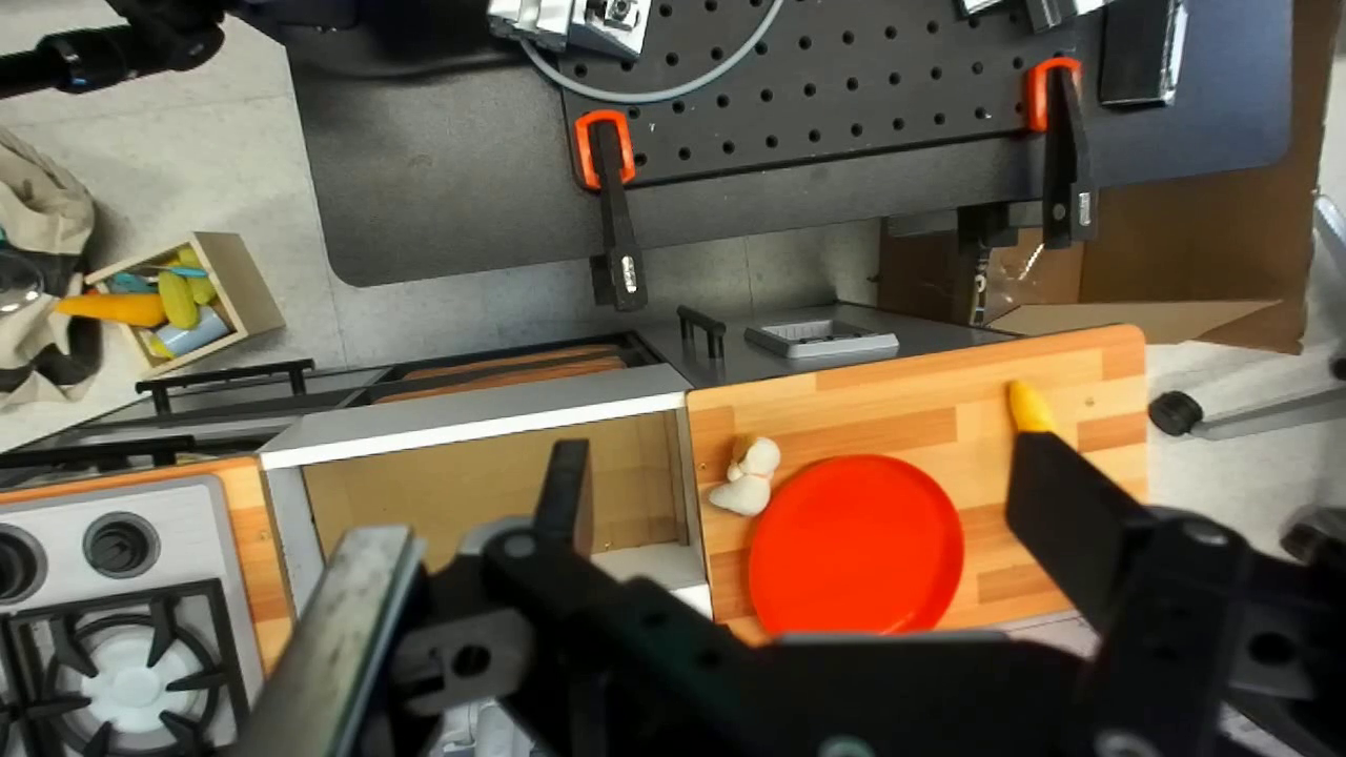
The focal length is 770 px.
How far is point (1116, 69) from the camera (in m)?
0.472
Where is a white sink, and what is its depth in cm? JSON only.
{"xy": [473, 430], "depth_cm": 63.6}
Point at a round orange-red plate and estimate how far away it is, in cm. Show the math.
Pixel: (857, 541)
Endpoints: (744, 545), (964, 543)
Size in pixels = sqrt((964 - 744)^2 + (545 - 543)^2) = 220 px
Actual size: about 18.6 cm
Distance from the camera = focal length * actual size / size in pixels = 770 * 18.6 / 220 = 65.1 cm
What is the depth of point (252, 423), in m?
0.789
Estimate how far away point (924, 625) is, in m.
0.660
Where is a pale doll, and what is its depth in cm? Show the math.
Pixel: (746, 492)
Endpoints: (729, 510), (777, 446)
Size in pixels = sqrt((777 - 729)^2 + (510 - 446)^2) = 80 px
Actual size: about 6.4 cm
Distance from the camera = focal length * actual size / size in pixels = 770 * 6.4 / 80 = 61.6 cm
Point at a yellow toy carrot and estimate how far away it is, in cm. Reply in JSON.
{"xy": [1031, 409], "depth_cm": 63.4}
